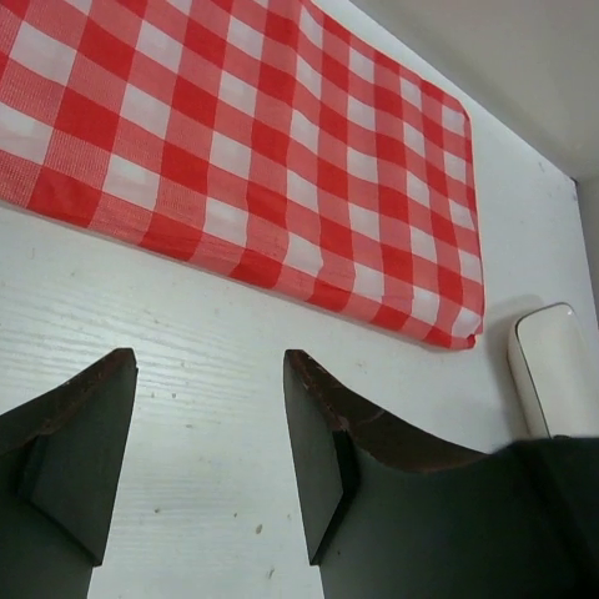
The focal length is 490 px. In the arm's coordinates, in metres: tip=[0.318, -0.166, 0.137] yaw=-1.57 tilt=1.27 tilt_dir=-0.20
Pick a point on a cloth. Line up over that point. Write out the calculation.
Cloth: at (236, 137)
Going straight down, the gripper lands at: (84, 404)
Gap right in the image ≈ 0.084 m
Gap up in the image ≈ 0.189 m
Image right, in the arm's axes = (cos(yaw), sin(yaw)) = (cos(-1.57), sin(-1.57)) = (0.001, -1.000)
Image up, in the arm's axes = (-sin(yaw), cos(yaw)) = (1.000, 0.001)
Move = gap right · image right + gap up · image up = 0.084 · (0.001, -1.000) + 0.189 · (1.000, 0.001) = (0.189, -0.084) m
New position = tip + move = (0.318, -0.166) + (0.189, -0.084) = (0.507, -0.250) m
Length of the move = √(0.189² + (-0.084)²) = 0.207 m
Lined up already (within 0.02 m)? 0.207 ≥ 0.02, so no
